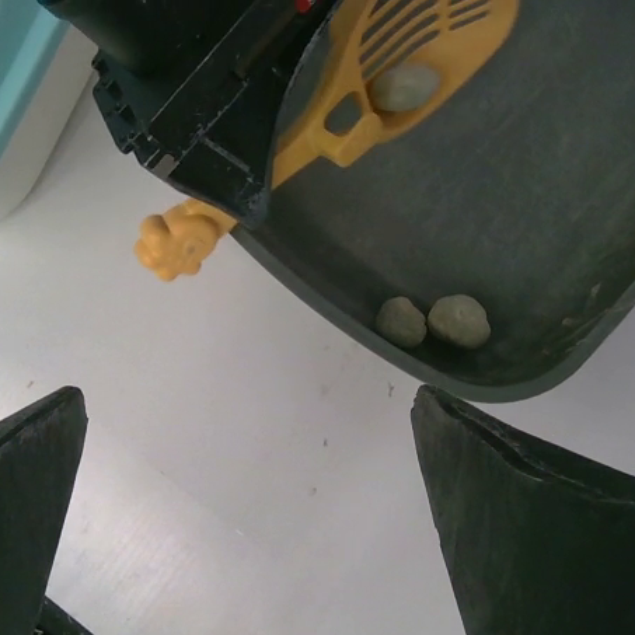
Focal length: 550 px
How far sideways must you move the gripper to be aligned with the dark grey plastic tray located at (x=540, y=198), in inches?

right 7.3 inches

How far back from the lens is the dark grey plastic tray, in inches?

13.6 inches

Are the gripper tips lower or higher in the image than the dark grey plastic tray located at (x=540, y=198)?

lower

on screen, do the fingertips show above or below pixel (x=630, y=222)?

below

